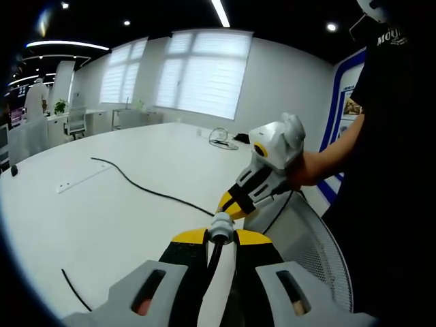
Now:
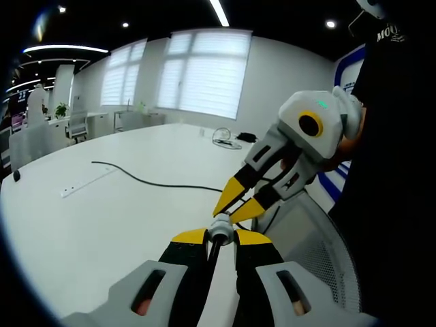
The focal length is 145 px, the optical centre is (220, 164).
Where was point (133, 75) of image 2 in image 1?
[132, 74]
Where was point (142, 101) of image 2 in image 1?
[140, 100]
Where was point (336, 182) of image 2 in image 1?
[333, 186]
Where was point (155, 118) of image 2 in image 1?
[153, 117]
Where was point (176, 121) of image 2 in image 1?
[174, 120]
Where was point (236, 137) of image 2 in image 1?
[233, 138]
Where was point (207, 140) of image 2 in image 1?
[204, 140]
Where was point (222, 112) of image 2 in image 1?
[220, 112]
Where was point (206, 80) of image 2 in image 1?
[205, 80]
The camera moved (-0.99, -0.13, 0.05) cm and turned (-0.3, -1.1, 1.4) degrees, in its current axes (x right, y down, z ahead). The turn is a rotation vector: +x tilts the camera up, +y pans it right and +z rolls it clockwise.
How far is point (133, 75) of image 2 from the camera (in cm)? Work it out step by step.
Match in image 1: (132, 74)
Lens distortion: too large to triangulate
Depth ≈ 261.8 cm
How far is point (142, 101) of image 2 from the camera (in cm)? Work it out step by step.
Match in image 1: (140, 100)
Lens distortion: too large to triangulate
Depth ≈ 275.8 cm
